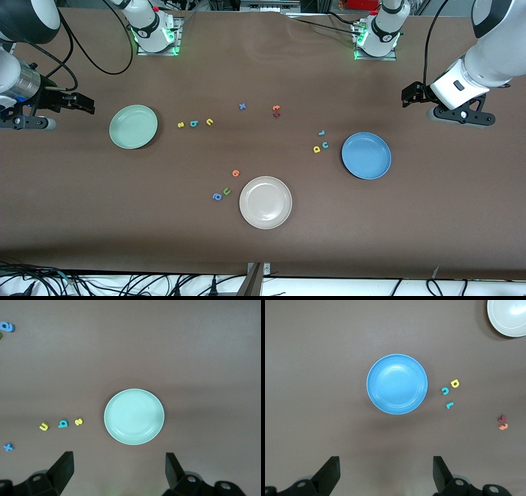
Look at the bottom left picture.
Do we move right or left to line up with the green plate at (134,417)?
Right
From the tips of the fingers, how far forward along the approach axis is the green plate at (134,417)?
37.6 cm
